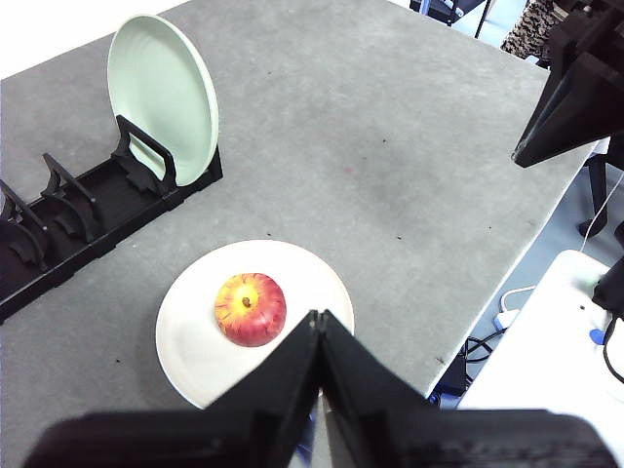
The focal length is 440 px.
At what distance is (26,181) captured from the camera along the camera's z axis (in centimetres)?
58.8

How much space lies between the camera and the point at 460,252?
21.91 inches

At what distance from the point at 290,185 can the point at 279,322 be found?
0.216 metres

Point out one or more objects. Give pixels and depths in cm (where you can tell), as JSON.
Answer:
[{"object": "pale green plate", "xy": [161, 93], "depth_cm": 55.8}, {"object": "apple", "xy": [251, 308], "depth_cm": 46.0}, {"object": "plate rack", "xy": [89, 209]}, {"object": "tabletop", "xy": [390, 146], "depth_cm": 66.9}, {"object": "yellow plate", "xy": [196, 356], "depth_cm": 45.3}]

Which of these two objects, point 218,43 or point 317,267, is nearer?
point 317,267

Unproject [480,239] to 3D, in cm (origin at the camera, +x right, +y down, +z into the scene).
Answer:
(20.7, 0.6, 57.0)

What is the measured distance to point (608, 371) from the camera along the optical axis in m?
0.479

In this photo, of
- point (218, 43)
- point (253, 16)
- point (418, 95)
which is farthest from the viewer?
point (253, 16)

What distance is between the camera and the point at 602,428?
444 millimetres

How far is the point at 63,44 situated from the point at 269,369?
874mm

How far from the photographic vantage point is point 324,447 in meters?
0.414

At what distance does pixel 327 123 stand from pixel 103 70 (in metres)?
0.388

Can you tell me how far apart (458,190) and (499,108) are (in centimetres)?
21.8

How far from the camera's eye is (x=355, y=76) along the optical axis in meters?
0.774

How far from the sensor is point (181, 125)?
55.1cm

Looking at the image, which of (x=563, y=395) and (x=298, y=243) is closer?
(x=563, y=395)

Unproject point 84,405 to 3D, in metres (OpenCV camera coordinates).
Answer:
(-0.224, 0.162, 0.424)

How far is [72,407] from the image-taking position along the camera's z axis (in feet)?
1.384
